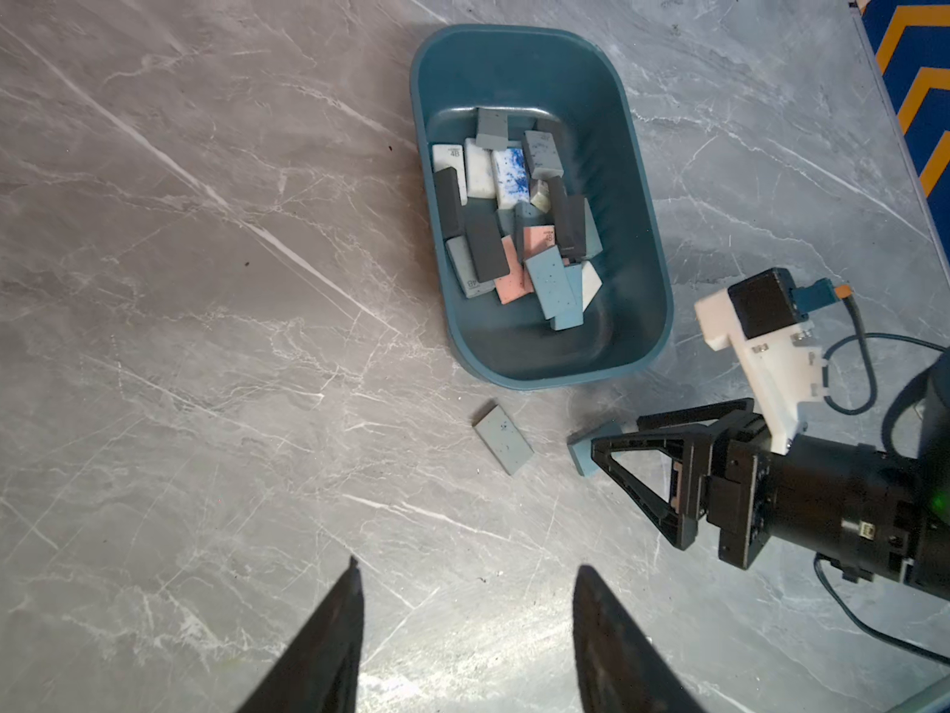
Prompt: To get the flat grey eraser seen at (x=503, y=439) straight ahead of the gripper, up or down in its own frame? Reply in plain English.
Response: For pointing at the flat grey eraser seen at (x=503, y=439), the required vertical shift in the gripper's frame is down.

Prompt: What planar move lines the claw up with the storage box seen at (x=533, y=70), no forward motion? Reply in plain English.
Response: Move 4.9 cm to the right and 13.3 cm up.

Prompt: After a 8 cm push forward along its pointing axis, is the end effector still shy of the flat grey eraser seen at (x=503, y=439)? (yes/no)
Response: yes

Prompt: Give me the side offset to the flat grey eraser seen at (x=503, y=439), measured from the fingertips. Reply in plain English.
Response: Just about 2.4 cm to the right.

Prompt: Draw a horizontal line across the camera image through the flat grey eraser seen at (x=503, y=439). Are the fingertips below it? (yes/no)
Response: Yes.

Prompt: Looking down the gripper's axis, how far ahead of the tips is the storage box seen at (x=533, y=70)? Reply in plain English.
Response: Estimated 32.6 cm.

